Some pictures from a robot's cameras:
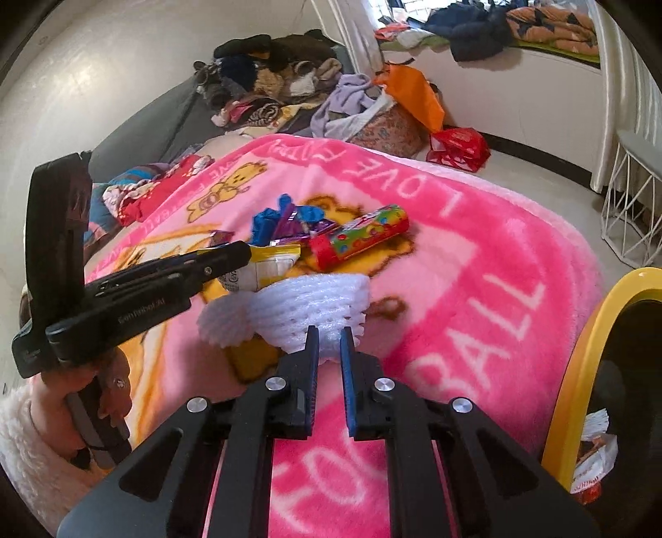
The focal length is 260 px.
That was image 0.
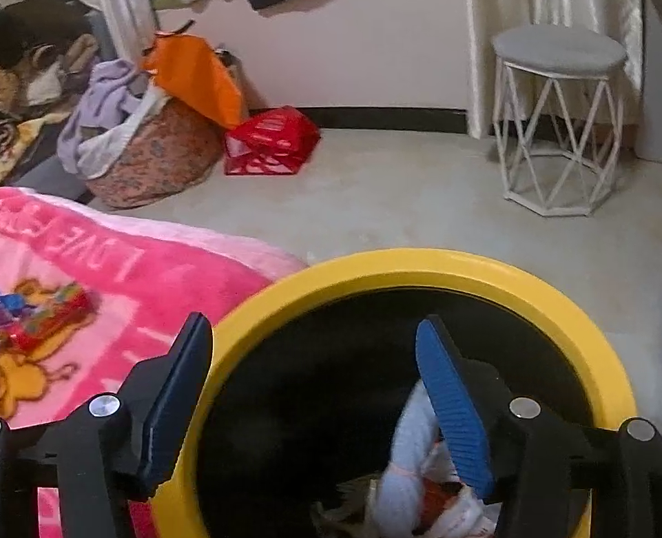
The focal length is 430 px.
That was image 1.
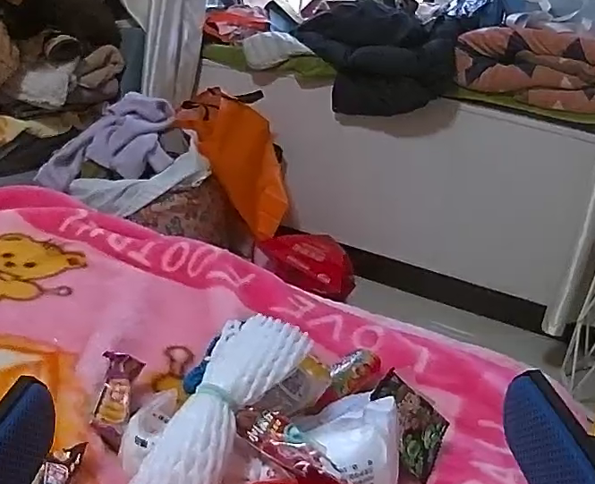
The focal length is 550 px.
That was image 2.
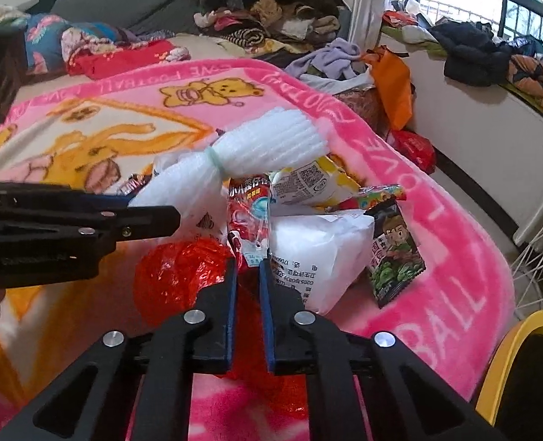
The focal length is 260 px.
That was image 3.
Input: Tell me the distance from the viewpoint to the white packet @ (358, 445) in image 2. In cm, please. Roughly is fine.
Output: 29
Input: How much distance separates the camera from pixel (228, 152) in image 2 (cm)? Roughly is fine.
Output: 162
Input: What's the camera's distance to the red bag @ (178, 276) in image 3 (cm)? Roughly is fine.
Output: 13
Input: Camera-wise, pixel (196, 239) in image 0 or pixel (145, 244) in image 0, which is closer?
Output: pixel (196, 239) in image 0
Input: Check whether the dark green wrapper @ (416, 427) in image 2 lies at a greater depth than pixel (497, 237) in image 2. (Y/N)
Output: N
